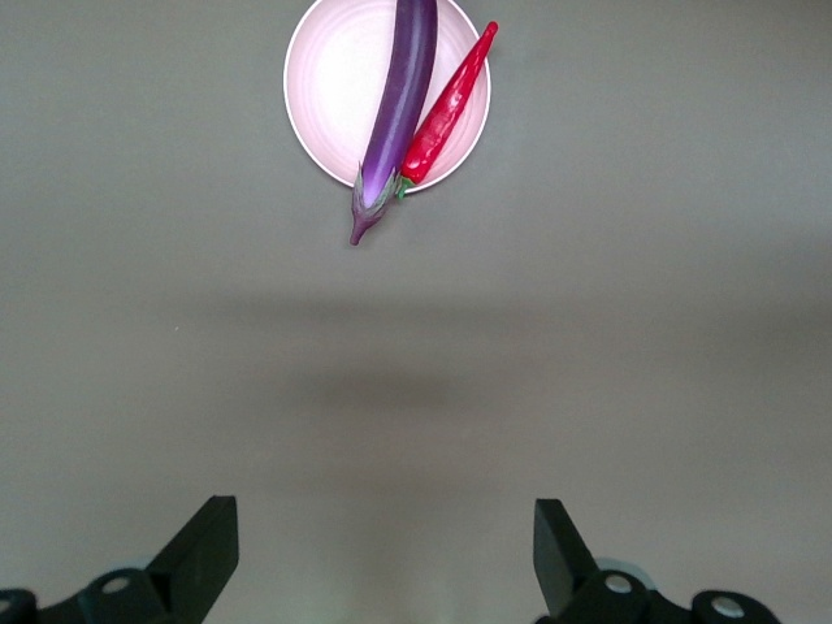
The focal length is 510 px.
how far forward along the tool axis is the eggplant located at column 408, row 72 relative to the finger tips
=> 307mm.
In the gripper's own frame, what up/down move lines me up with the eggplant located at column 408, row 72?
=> 256mm up.
